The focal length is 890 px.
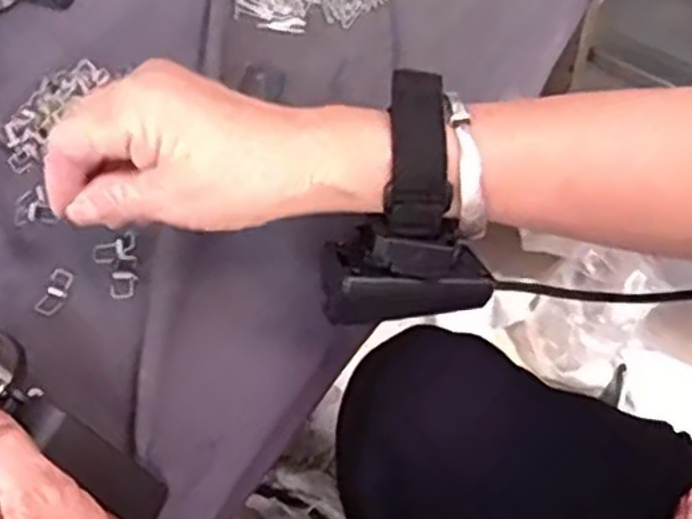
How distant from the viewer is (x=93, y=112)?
34.7cm

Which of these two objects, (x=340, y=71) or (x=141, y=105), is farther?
(x=340, y=71)

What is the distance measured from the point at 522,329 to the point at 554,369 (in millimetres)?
55

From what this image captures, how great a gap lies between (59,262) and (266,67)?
0.17 metres

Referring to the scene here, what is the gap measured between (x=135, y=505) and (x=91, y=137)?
15.5 centimetres

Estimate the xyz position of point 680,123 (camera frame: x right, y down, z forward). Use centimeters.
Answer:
(13.2, -5.4, 35.6)

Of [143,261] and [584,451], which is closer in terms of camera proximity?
[143,261]

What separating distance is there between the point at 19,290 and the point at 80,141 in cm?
11.7

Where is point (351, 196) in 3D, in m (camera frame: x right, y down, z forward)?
(0.002, -0.025, 0.356)

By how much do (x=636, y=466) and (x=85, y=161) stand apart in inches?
13.55

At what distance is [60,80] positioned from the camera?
49.8 centimetres

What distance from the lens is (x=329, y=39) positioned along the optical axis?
1.728 ft

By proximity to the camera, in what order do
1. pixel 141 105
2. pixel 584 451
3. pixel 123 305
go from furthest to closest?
pixel 584 451 → pixel 123 305 → pixel 141 105

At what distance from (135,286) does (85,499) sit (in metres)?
0.14

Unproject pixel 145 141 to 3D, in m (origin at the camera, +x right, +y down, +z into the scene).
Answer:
(-0.079, -0.046, 0.346)

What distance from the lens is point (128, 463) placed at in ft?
1.22

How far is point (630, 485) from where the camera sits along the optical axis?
50.3 centimetres

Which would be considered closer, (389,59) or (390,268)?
(390,268)

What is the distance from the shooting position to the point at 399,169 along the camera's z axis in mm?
361

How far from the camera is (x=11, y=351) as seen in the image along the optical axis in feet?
1.28

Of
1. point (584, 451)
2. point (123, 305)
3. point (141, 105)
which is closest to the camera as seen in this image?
point (141, 105)

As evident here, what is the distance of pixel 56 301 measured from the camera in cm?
43.5

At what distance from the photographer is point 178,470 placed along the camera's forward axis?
0.39m
